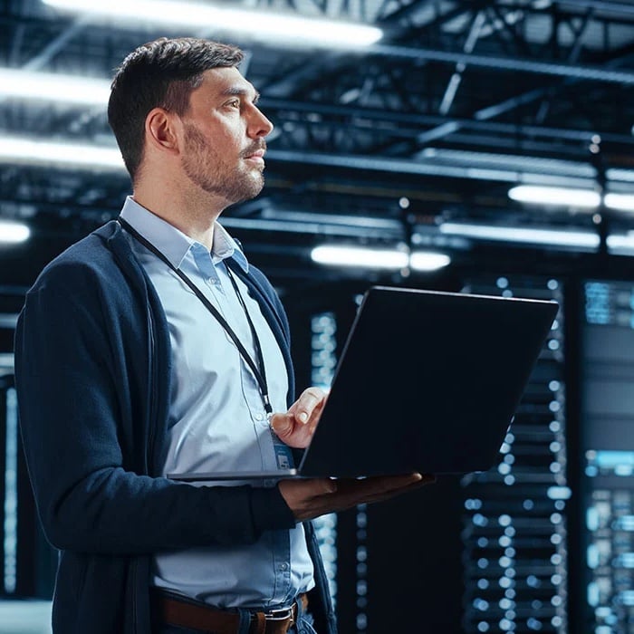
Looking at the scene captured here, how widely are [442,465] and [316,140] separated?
23.2 meters

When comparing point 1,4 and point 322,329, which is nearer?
point 322,329

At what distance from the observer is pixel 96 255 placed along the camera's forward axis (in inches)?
104

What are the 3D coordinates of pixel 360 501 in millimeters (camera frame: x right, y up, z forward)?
(57, -245, 2524)

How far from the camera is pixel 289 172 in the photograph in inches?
801

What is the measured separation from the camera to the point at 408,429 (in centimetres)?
245

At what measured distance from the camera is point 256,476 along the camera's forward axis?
7.48ft

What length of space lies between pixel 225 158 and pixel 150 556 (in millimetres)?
622

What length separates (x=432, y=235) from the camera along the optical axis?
22.7 m

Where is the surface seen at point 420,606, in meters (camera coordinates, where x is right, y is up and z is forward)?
(0.53, -1.49, 9.78)

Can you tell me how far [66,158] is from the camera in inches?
506

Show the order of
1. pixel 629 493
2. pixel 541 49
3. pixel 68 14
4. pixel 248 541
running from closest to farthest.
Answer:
1. pixel 248 541
2. pixel 629 493
3. pixel 68 14
4. pixel 541 49

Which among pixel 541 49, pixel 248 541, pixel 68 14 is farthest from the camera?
pixel 541 49

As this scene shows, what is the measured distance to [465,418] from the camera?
2567 mm

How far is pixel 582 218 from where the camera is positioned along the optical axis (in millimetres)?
24902

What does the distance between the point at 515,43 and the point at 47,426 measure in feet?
48.4

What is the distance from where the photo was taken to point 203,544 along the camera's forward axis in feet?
8.02

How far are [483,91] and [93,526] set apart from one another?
2123 centimetres

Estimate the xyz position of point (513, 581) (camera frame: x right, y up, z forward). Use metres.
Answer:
(1.08, -1.46, 10.46)

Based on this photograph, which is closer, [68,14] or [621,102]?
[68,14]

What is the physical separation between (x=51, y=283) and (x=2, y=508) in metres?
26.6

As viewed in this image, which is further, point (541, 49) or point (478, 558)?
point (541, 49)

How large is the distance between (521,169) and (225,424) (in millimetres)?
19766
